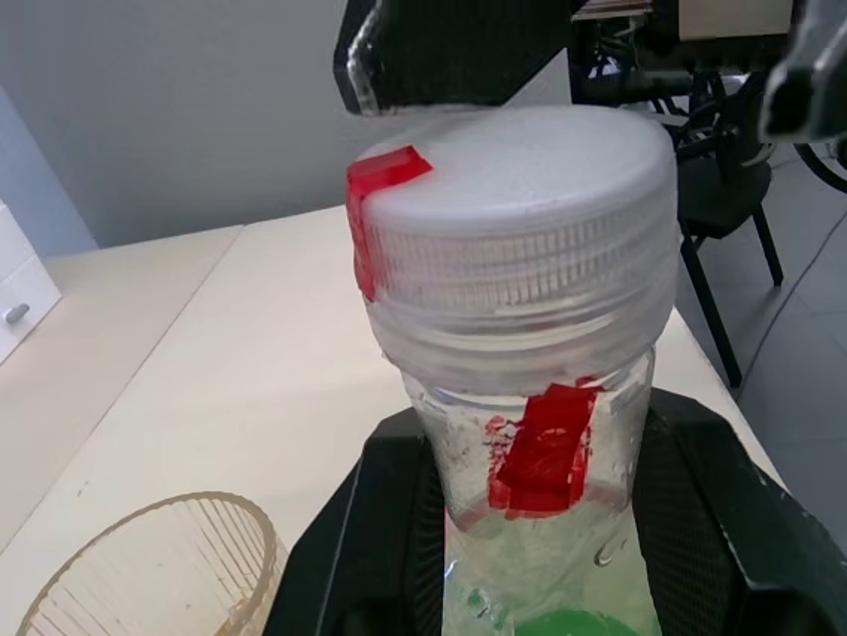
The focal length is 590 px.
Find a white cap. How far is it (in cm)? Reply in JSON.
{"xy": [525, 257], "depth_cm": 5.5}
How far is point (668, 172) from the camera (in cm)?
6.1
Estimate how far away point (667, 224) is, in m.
0.061
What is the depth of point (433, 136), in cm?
7.1
